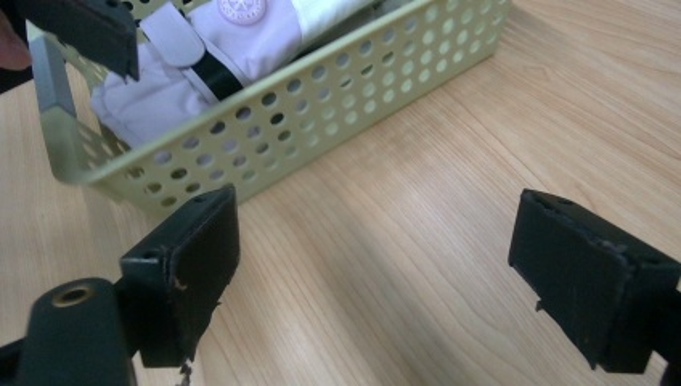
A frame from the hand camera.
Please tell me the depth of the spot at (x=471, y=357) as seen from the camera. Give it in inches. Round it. about 7in
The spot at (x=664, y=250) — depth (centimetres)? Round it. about 18cm
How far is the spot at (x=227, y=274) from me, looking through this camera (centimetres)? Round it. about 9cm
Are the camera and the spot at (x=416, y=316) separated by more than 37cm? no
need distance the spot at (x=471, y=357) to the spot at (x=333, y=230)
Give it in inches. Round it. about 4in
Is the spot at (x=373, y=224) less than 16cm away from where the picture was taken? no
